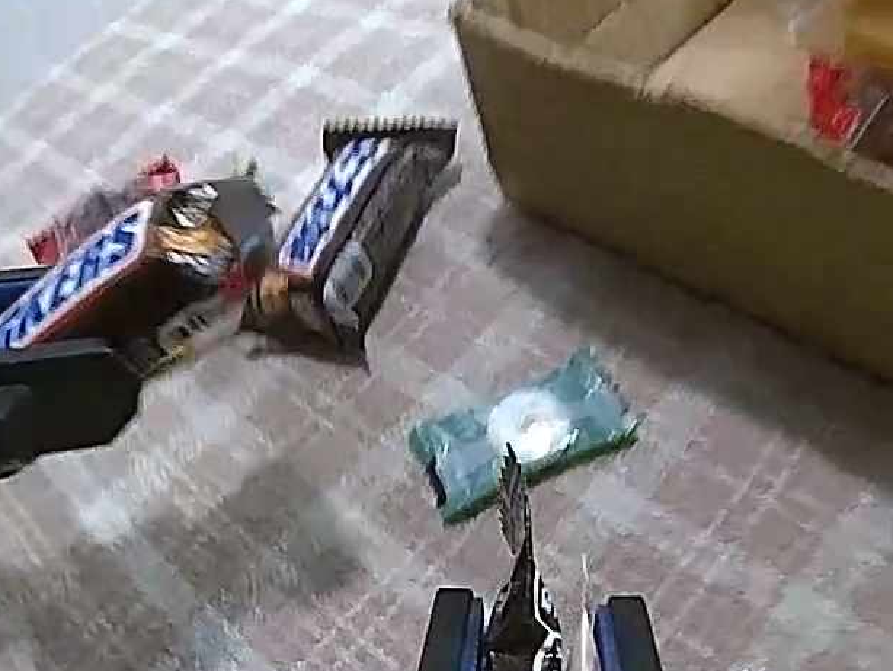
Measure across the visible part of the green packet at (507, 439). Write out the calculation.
Actual span: about 4.5 cm
Edges: (429, 476), (616, 390)
Span in the image = sqrt((616 - 429)^2 + (476 - 390)^2) = 206 px
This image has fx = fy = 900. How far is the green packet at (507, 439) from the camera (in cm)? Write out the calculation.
Distance = focal length * actual span / span in the image = 900 * 4.5 / 206 = 19.7 cm
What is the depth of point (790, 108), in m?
0.237
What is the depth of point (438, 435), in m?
0.199
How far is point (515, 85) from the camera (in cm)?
18.9
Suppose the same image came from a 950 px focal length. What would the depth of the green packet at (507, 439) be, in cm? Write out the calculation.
Distance = focal length * actual span / span in the image = 950 * 4.5 / 206 = 20.8 cm
